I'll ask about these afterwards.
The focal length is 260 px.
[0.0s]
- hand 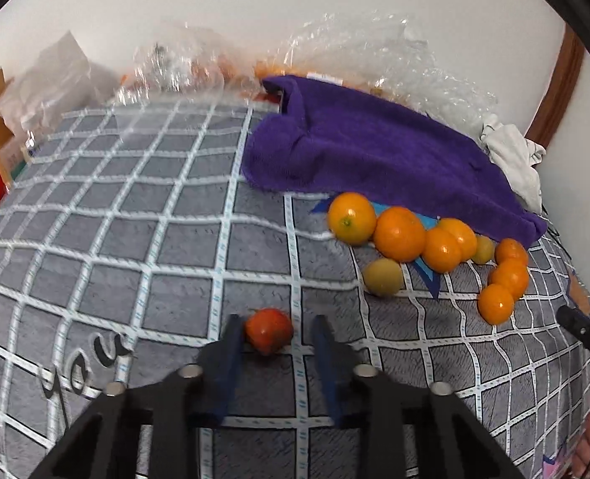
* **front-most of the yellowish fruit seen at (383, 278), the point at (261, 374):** the point at (261, 374)
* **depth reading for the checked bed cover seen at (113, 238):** 13.4cm
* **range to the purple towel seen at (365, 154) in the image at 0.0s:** 18.6cm
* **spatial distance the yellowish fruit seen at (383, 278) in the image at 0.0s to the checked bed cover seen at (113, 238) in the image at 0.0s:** 16.8cm
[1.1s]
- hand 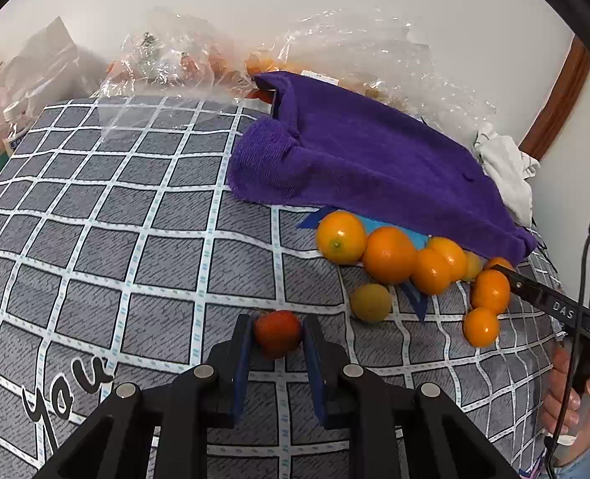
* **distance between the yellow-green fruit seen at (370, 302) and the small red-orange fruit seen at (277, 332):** 5.9cm
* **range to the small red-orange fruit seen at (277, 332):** 10.6cm
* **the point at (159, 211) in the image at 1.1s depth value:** 15.0cm
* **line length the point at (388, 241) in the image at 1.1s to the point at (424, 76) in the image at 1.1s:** 41.3cm
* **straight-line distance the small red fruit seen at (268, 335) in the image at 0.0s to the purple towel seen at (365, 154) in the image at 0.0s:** 14.9cm
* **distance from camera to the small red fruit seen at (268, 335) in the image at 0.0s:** 10.4cm
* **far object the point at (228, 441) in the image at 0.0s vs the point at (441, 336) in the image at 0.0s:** the point at (441, 336) in the image at 0.0s
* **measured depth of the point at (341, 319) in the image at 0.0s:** 13.4cm
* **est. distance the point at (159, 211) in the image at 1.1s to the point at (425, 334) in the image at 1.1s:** 19.7cm
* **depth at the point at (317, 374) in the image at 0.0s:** 11.2cm
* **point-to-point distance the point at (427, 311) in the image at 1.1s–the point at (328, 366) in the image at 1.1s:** 12.4cm
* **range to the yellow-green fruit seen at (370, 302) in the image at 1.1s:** 13.8cm
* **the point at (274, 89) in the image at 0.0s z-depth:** 28.6cm
